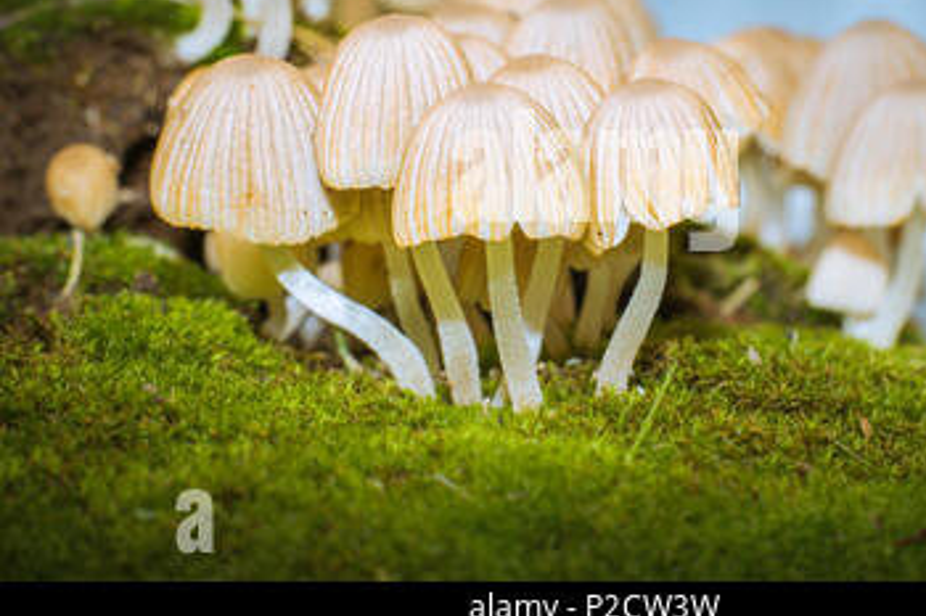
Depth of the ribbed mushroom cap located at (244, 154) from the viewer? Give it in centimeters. The ribbed mushroom cap located at (244, 154) sits about 18.0 cm away.
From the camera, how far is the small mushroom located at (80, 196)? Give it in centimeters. About 22.3 cm.
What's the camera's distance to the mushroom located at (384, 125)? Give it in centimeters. The depth is 17.9 cm.
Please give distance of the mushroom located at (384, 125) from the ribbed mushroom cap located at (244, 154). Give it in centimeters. It's about 1.6 cm.
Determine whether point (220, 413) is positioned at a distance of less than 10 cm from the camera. no
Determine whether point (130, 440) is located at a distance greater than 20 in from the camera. no
